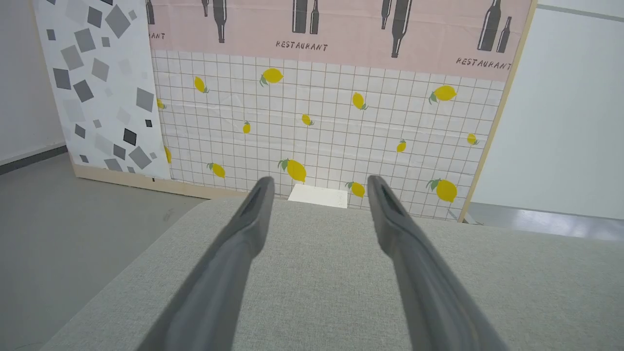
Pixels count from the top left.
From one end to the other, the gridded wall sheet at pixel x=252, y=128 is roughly 1254 mm.
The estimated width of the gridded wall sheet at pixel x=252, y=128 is 468 mm.
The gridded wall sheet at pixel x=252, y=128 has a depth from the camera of 941 mm.
